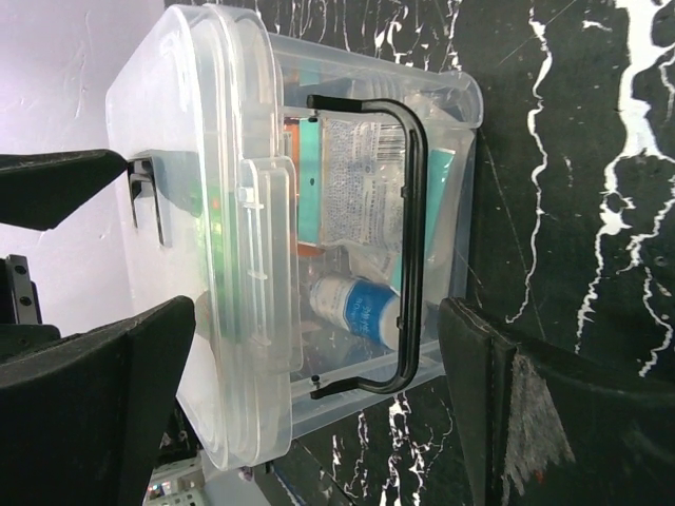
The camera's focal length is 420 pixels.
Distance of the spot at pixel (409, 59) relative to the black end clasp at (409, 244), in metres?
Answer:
0.138 metres
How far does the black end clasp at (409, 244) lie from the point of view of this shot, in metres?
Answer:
0.144 metres
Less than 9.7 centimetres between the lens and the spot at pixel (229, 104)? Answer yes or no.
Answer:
no
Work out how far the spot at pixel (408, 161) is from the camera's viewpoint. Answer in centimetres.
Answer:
14.0 centimetres
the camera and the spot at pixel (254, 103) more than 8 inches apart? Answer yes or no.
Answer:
no
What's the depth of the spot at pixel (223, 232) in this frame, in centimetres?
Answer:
13.3 centimetres
